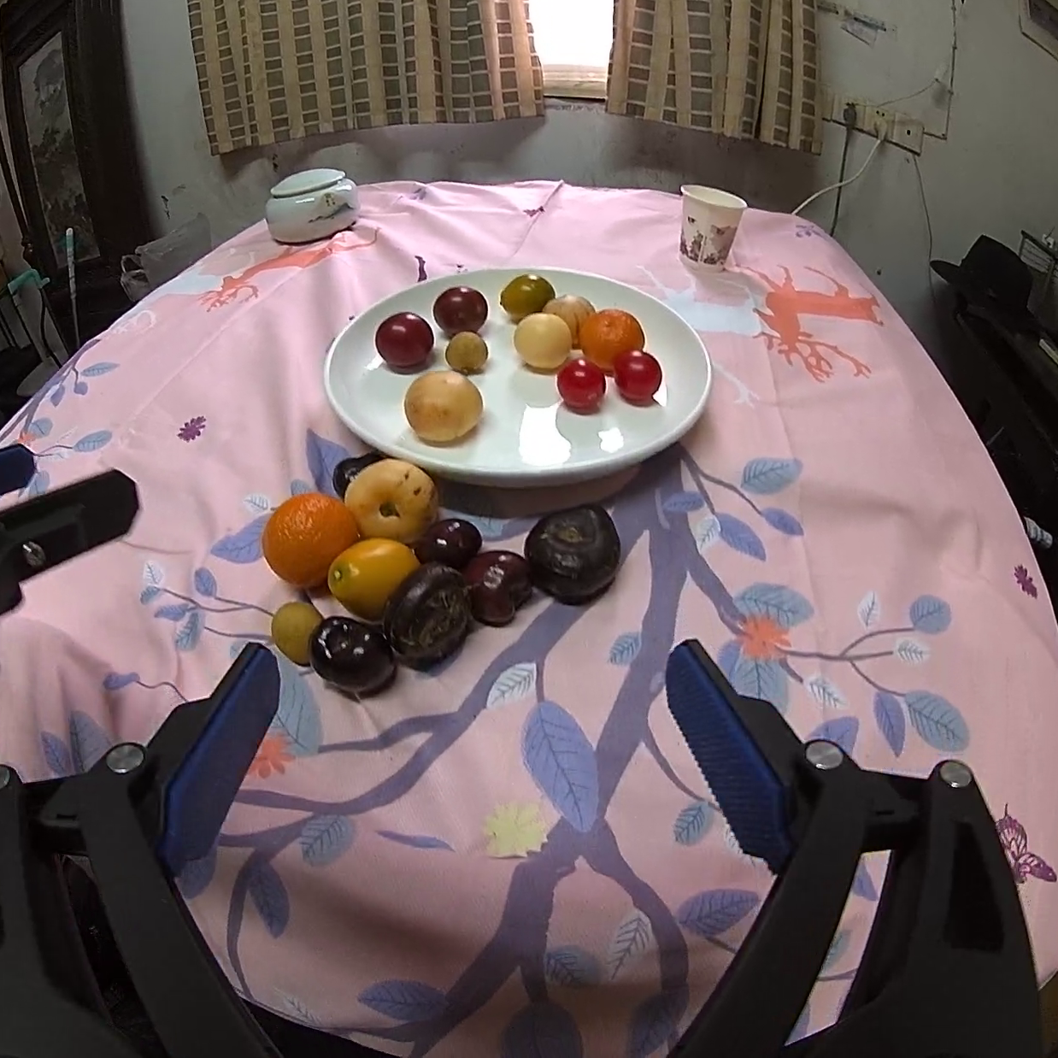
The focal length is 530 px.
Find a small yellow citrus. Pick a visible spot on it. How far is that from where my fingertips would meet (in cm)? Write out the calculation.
Where the fingertips would meet: at (480, 650), depth ≈ 12.9 cm
Small yellow citrus: at (373, 577), depth ≈ 21.4 cm
Ahead = object depth − fingertip depth = 21.4 − 12.9 = 8.5 cm
Right of the fingertips ≈ -4.4 cm
Down from the fingertips ≈ -0.7 cm
Distance = √(ahead² + right² + down²) = √(8.5² + (-4.4)² + (-0.7)²) = 9.6 cm
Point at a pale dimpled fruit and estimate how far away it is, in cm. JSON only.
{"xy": [390, 501], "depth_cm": 25.1}
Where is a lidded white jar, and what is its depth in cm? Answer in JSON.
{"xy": [311, 204], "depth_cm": 59.3}
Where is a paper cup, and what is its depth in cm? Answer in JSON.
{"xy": [710, 224], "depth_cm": 44.1}
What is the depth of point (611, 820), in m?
0.168
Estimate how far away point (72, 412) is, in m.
0.391
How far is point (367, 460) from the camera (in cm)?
28.4
